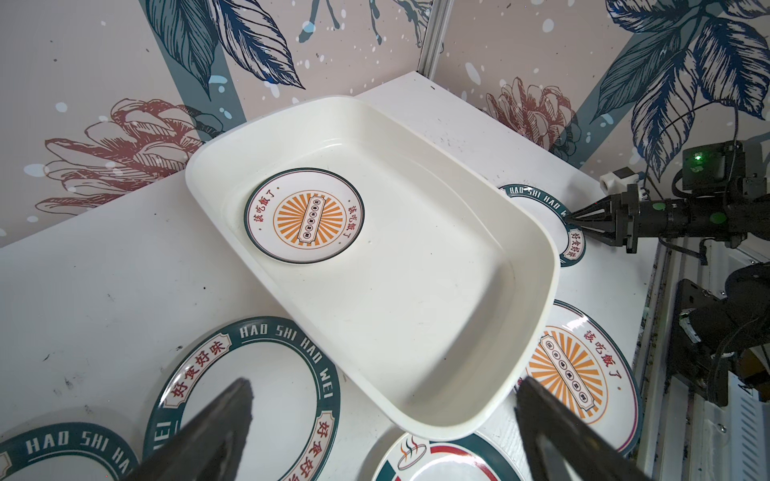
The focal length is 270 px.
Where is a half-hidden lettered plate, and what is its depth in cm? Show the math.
Position in the image: (418, 459)
Endpoints: (384, 457), (507, 457)
Size in the image = 507 - 384 = 123 px
True size ~ 13.7 cm
Depth = focal length * true size / size in the image = 270 * 13.7 / 123 = 30.1 cm
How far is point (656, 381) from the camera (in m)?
0.382
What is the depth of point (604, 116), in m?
0.612
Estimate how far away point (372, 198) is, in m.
0.481
